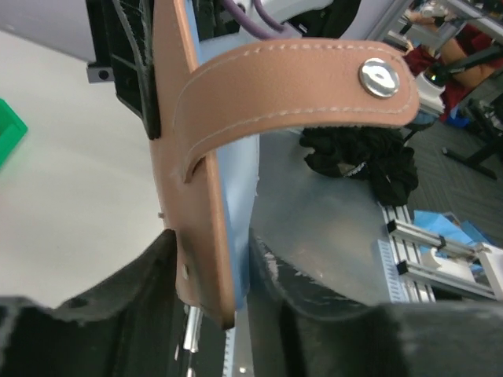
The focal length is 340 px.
Distance between end-effector fingertips and the tan leather near 280,84, in inches? Return JSON.
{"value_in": 3.1}
